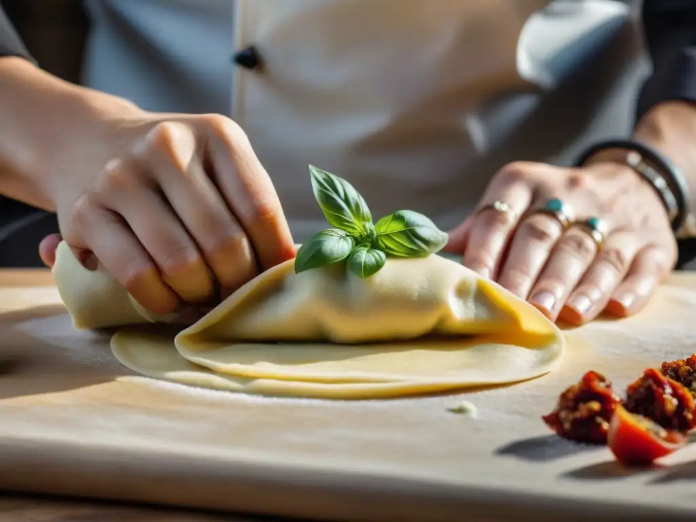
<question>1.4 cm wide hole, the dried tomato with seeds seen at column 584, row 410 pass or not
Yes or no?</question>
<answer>no</answer>
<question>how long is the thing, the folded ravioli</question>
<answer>The overall length of the folded ravioli works out to 20.4 cm.</answer>
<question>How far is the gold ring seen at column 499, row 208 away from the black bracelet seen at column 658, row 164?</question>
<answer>The actual distance between the gold ring seen at column 499, row 208 and the black bracelet seen at column 658, row 164 is close to 12.0 cm.</answer>
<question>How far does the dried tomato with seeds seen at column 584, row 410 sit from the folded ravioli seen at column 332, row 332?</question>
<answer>A straight line from the folded ravioli seen at column 332, row 332 to the dried tomato with seeds seen at column 584, row 410 would be 12.7 cm long.</answer>
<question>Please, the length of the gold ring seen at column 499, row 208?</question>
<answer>Measured along its longest side, the gold ring seen at column 499, row 208 is about 1.8 cm.</answer>
